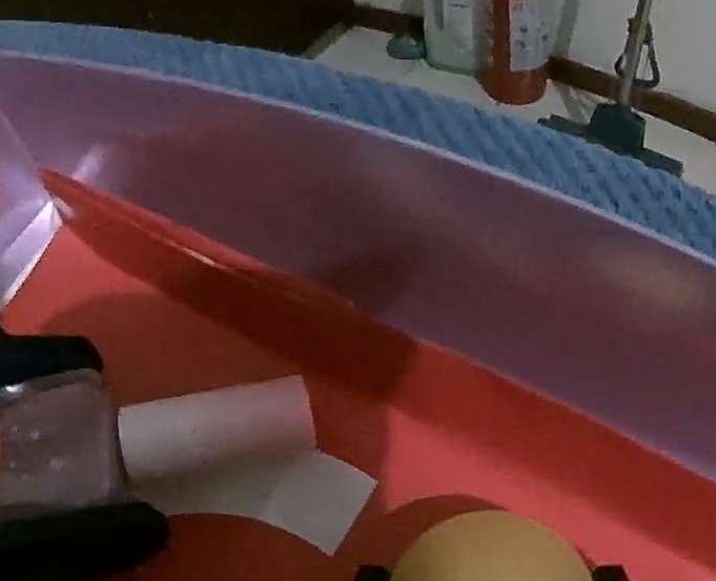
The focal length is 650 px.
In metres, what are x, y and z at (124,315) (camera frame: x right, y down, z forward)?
(-0.067, 0.005, 0.177)

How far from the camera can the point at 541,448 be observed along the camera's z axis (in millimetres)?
120

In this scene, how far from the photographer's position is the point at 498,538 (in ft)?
0.35

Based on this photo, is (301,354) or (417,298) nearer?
(417,298)

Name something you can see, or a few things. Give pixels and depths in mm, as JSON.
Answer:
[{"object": "tray", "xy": [698, 366], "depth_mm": 91}]

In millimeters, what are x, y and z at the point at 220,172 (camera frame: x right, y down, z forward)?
(-30, -26, 136)

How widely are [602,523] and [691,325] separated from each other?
5.4 centimetres

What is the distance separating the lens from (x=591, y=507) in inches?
4.75

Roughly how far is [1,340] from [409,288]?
0.301 ft

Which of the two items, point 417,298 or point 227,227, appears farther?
point 227,227

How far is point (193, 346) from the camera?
16.5 cm

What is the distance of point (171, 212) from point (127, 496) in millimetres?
72

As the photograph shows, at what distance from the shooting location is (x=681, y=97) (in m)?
1.12

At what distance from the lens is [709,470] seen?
0.345 ft

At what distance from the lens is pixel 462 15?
1.20m

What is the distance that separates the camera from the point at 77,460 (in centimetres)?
11.9

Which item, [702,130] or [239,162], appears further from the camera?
[702,130]

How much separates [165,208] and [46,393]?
0.189ft
